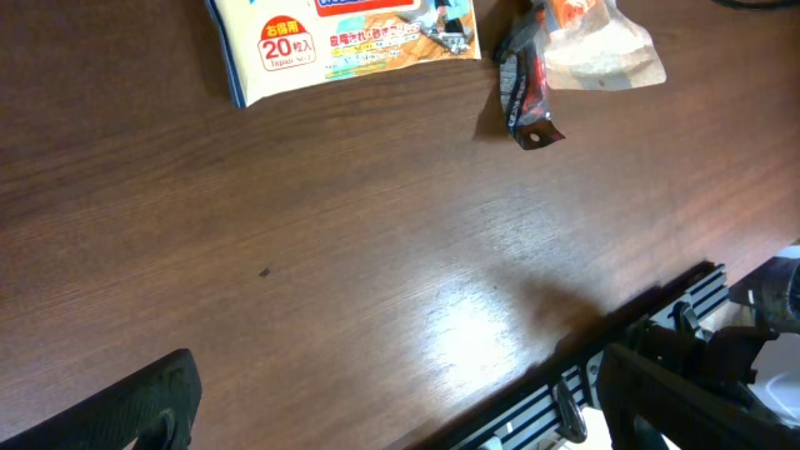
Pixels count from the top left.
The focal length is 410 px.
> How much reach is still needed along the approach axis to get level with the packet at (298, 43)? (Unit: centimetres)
25.0 centimetres
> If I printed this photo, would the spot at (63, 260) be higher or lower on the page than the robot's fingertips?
higher
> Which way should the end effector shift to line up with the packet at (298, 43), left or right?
left
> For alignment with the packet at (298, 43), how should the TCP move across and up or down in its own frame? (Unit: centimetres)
7.4 centimetres to the left / 6.2 centimetres up
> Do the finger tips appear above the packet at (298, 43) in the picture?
no
